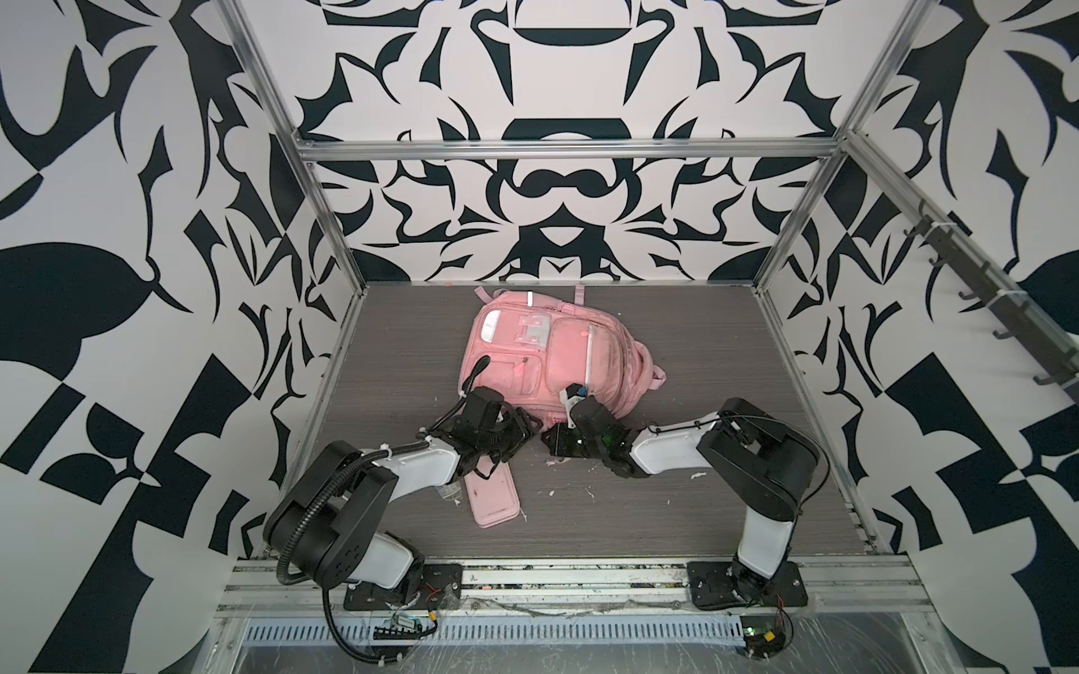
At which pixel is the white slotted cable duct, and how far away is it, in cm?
(658, 629), 71.8 cm
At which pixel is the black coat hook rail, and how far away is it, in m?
(1018, 319), 0.560 m
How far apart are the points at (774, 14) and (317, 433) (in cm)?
125.4
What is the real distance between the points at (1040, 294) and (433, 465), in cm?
87.6
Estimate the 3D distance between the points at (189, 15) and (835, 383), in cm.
142.1
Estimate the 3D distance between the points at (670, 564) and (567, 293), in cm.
70.1
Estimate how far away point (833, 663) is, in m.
0.690
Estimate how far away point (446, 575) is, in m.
0.758
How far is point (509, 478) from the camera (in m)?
0.856
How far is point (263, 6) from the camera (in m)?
0.763
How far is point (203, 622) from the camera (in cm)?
72.3
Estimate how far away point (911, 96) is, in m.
0.788
